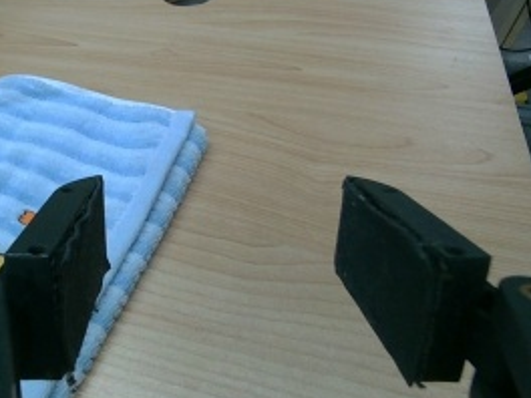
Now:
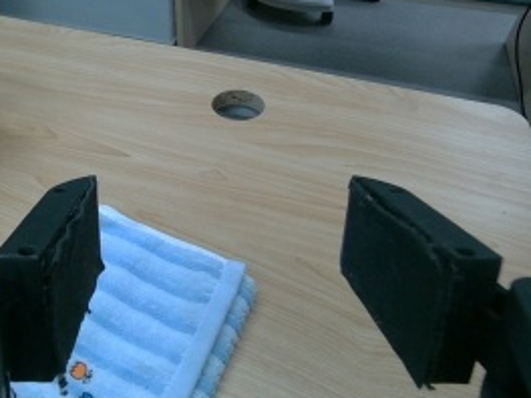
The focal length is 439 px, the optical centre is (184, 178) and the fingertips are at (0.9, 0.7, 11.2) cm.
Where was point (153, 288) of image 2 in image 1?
[102, 144]
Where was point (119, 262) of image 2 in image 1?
[66, 124]
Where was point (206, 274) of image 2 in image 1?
[154, 123]
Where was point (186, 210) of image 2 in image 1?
[136, 83]
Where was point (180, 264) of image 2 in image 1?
[128, 120]
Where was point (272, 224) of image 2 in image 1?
[225, 87]
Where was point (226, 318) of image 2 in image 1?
[175, 160]
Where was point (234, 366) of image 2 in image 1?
[187, 206]
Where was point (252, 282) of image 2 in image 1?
[202, 130]
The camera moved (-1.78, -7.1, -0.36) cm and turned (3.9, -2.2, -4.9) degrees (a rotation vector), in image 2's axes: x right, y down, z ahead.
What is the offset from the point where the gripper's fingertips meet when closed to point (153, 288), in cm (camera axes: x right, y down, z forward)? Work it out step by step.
Same point in image 1: (102, 144)
Lens distortion: small
Corrected for the turn = (102, 144) rotated by (-3.9, 2.2, 4.9) degrees = (121, 168)
Parallax in y = 168 − 288 = -120 px
Pixels from centre = 168 − 178 = -10 px
Depth = (focal length × move down − pixels from centre × move ahead) ÷ parallax = (439 × (-7.1) − (-10) × (-0.36)) ÷ (-120) = (-3116.9 − 3.6) ÷ (-120) = -3120.5 ÷ (-120) = 26.0 cm
Right of the camera = (x − centre x) × depth ÷ focal length = (153 − 184) × 26.0 ÷ 439 = -1.8 cm
Down from the camera = (y − centre y) × depth ÷ focal length = (288 − 178) × 26.0 ÷ 439 = 6.5 cm
Offset = (right, down, depth) − fingertips = (-1.8, 6.5, 26.0) − (0.9, 0.7, 11.2) = (-2.7, 5.8, 14.8) cm
If I closed now, would that point be between the fingertips? no
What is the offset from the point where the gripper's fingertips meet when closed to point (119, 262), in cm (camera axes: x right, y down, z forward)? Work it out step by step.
Same point in image 1: (66, 124)
Lens distortion: small
Corrected for the turn = (66, 124) rotated by (-3.9, 2.2, 4.9) degrees = (88, 145)
Parallax in y = 145 − 262 = -117 px
Pixels from centre = 145 − 178 = -33 px
Depth = (focal length × move down − pixels from centre × move ahead) ÷ parallax = (439 × (-7.1) − (-33) × (-0.36)) ÷ (-117) = (-3116.9 − 11.88) ÷ (-117) = -3128.78 ÷ (-117) = 26.7 cm
Right of the camera = (x − centre x) × depth ÷ focal length = (119 − 184) × 26.7 ÷ 439 = -4.0 cm
Down from the camera = (y − centre y) × depth ÷ focal length = (262 − 178) × 26.7 ÷ 439 = 5.1 cm
Offset = (right, down, depth) − fingertips = (-4.0, 5.1, 26.7) − (0.9, 0.7, 11.2) = (-4.9, 4.4, 15.5) cm
If I closed now, would that point be between the fingertips? no
